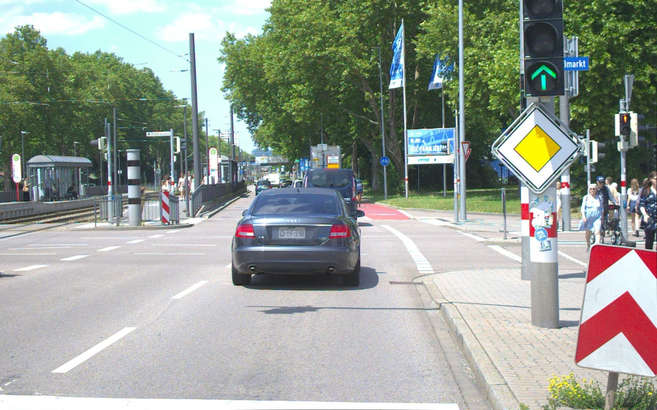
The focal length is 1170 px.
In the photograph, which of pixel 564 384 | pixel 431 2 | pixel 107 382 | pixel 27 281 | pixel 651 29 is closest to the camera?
pixel 564 384

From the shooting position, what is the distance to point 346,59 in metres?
74.0

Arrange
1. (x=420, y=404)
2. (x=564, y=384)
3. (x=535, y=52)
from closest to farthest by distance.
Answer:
(x=564, y=384) < (x=420, y=404) < (x=535, y=52)

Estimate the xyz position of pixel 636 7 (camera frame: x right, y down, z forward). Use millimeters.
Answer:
(13616, -8456, 51486)

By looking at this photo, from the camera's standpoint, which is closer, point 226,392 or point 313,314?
point 226,392

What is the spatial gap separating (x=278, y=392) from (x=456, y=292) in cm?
781

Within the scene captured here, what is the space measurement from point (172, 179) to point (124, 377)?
34.4 metres

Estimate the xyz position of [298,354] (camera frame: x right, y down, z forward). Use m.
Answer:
(-0.25, 1.37, 10.55)

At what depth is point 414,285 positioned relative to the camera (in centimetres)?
1762

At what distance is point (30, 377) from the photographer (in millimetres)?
9165

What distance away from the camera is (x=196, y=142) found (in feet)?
161

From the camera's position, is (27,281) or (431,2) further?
(431,2)

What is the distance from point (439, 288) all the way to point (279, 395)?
8.58 meters

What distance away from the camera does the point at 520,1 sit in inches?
2535

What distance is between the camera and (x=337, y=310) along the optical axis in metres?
14.1

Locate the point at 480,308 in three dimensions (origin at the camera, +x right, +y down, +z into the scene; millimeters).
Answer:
(1776, 1237, 13545)

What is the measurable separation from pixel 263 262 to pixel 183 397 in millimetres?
7307

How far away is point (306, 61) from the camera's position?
74.4 meters

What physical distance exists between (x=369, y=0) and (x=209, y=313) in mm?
61396

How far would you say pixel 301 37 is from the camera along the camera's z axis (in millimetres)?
75358

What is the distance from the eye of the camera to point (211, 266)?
2091 cm

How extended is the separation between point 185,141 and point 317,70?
3128 cm

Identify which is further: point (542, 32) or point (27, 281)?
point (542, 32)
